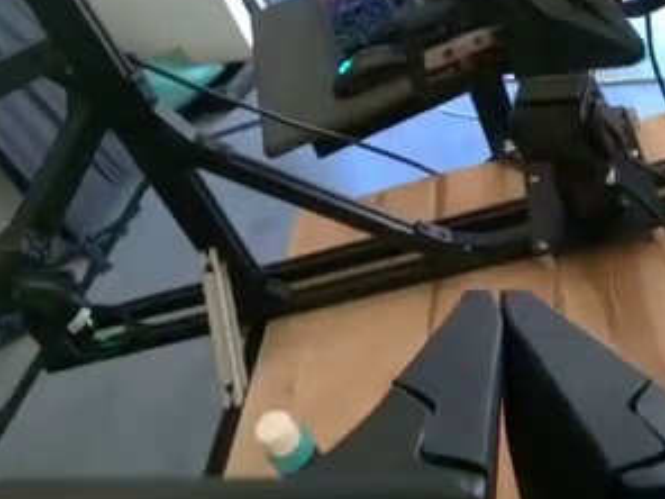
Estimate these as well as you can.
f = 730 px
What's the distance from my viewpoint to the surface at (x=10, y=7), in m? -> 2.971 metres.
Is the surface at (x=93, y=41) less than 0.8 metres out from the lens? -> Yes.
